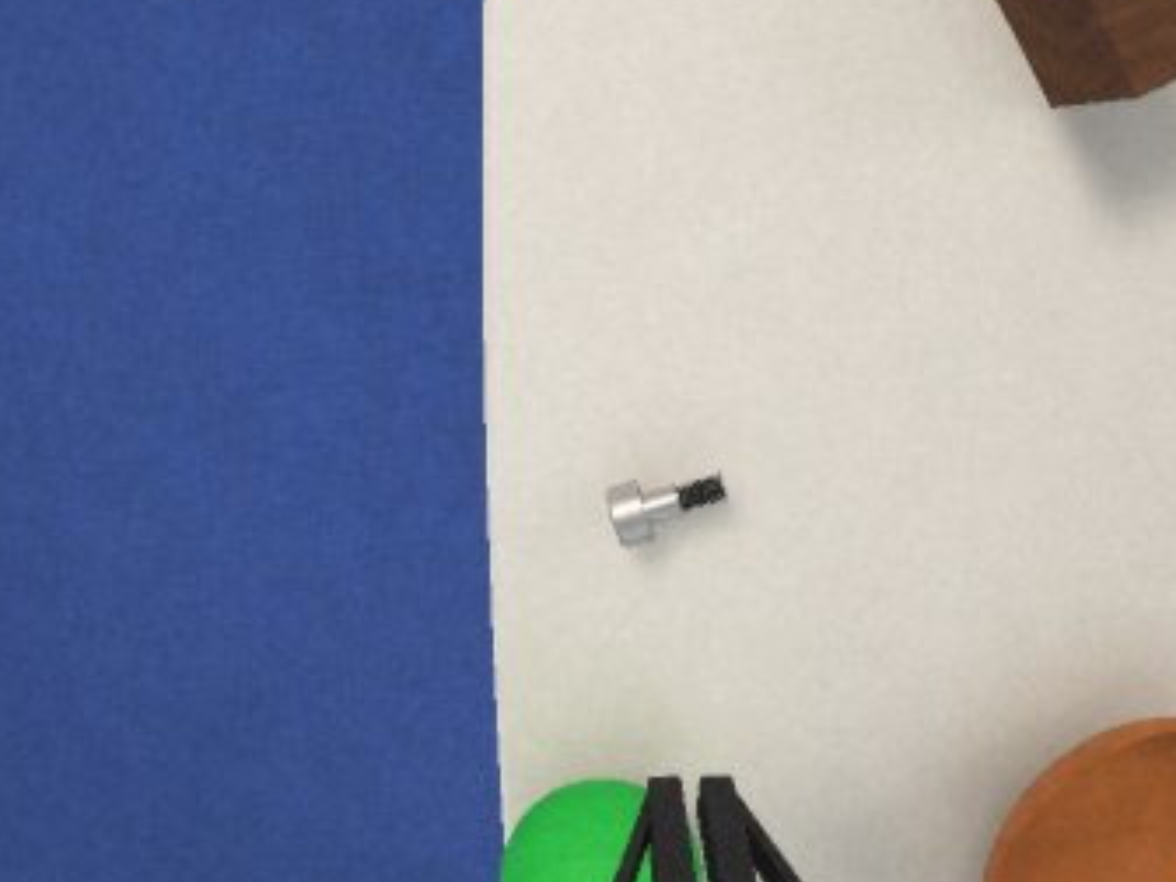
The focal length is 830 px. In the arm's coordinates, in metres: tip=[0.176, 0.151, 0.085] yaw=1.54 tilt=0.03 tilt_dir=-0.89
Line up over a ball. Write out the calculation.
Ball: at (575, 873)
Spot straight below the gripper: (658, 552)
Offset right in the picture ~ -0.019 m
Offset up in the picture ~ -0.067 m
Picture right, in the arm's axes = (cos(yaw), sin(yaw)) = (cos(1.54), sin(1.54)) = (0.031, 1.000)
Picture up, in the arm's axes = (-sin(yaw), cos(yaw)) = (-1.000, 0.031)
Move = offset right * picture right + offset up * picture up = -0.019 * (0.031, 1.000) + (-0.067) * (-1.000, 0.031) = (0.066, -0.021) m
New position = tip + move = (0.176, 0.151) + (0.066, -0.021) = (0.242, 0.130) m
Distance to move = sqrt(0.066**2 + (-0.021)**2) = 0.069 m
Lined up before moving (within 0.02 m)? 0.069 >= 0.02, so no
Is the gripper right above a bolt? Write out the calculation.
Bolt: at (656, 505)
Spot straight below the gripper: (658, 552)
Offset right in the picture ~ -0.002 m
Offset up in the picture ~ 0.017 m
Picture right, in the arm's axes = (cos(yaw), sin(yaw)) = (cos(1.54), sin(1.54)) = (0.031, 1.000)
Picture up, in the arm's axes = (-sin(yaw), cos(yaw)) = (-1.000, 0.031)
Move = offset right * picture right + offset up * picture up = -0.002 * (0.031, 1.000) + 0.017 * (-1.000, 0.031) = (-0.017, -0.001) m
New position = tip + move = (0.176, 0.151) + (-0.017, -0.001) = (0.159, 0.150) m
Distance to move = sqrt((-0.017)**2 + (-0.001)**2) = 0.017 m
Lined up (within 0.02 m)? 0.017 < 0.02, so yes
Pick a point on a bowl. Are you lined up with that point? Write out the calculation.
Bowl: at (1114, 834)
Spot straight below the gripper: (658, 552)
Offset right in the picture ~ 0.174 m
Offset up in the picture ~ -0.107 m
Picture right, in the arm's axes = (cos(yaw), sin(yaw)) = (cos(1.54), sin(1.54)) = (0.031, 1.000)
Picture up, in the arm's axes = (-sin(yaw), cos(yaw)) = (-1.000, 0.031)
Move = offset right * picture right + offset up * picture up = 0.174 * (0.031, 1.000) + (-0.107) * (-1.000, 0.031) = (0.112, 0.171) m
New position = tip + move = (0.176, 0.151) + (0.112, 0.171) = (0.288, 0.322) m
Distance to move = sqrt(0.112**2 + 0.171**2) = 0.204 m
Lined up (within 0.02 m)? 0.204 >= 0.02, so no
